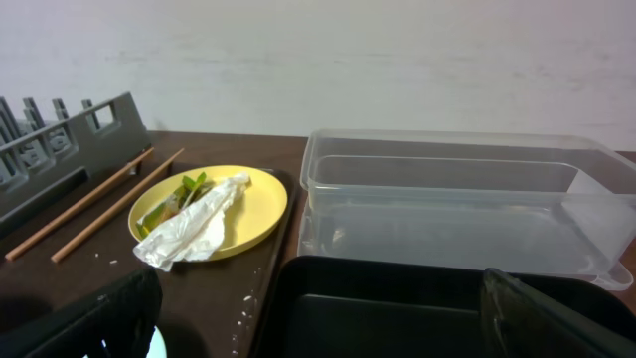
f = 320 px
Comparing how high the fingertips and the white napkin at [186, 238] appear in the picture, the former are lower.
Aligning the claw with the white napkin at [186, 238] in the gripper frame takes 0.130 m left and 0.117 m down.
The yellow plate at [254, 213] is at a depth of 0.397 m.
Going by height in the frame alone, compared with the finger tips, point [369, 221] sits higher.
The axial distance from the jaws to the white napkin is 0.195 m.
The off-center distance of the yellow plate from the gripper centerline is 0.076 m left.
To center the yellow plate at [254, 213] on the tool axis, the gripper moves 0.076 m left and 0.134 m down.
